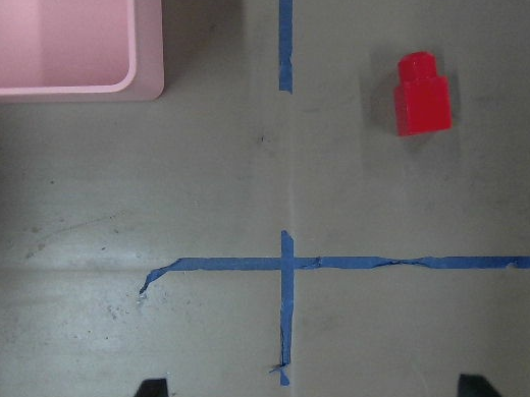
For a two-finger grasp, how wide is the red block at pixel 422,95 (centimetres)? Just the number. 3.9
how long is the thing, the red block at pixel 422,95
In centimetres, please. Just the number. 5.8
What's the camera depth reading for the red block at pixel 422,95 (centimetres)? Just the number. 32.9
